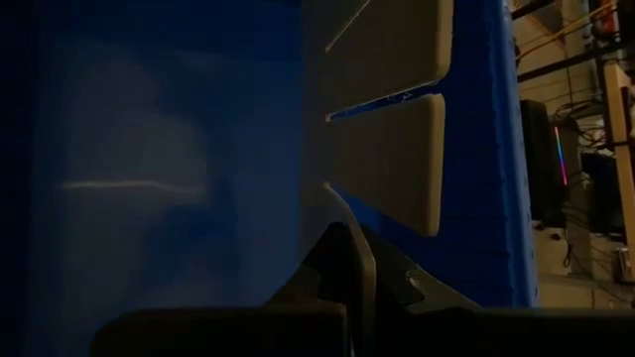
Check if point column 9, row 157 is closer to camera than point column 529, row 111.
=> Yep.
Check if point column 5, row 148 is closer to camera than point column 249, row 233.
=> Yep.
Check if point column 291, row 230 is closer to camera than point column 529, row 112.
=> Yep.
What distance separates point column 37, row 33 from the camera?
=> Looks like 11.4 inches.
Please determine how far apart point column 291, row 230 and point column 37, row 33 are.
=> Approximately 12.4 inches.
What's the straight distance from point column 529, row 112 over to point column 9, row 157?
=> About 72.2 inches apart.
